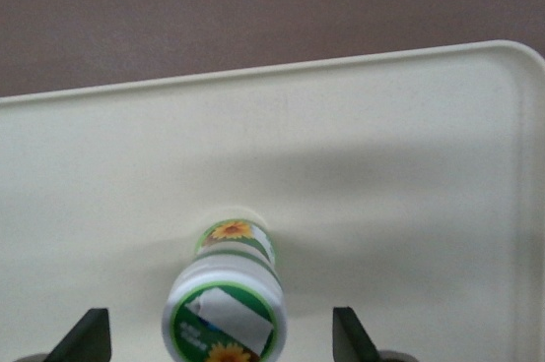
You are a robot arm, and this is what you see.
Query: Along the approach direction, how far is the cream tray at 400,170 past the fingertips?
Result: Roughly 0.085 m ahead of the tips.
Query: Estimate how far from the lens the green gum at 224,323 is.
Result: I'd estimate 0.154 m.
Query: sideways and vertical correction to aim the gripper at the green gum at 224,323?
Result: The move is 0.000 m right and 0.005 m down.
Query: How far should the hand move laterally to line up with the cream tray at 400,170?
Result: That's 0.103 m right.
Query: In the wrist-mounted camera's frame, is an up or a down shift needed to point at the cream tray at 400,170?
Result: Head up to aim at the cream tray at 400,170.
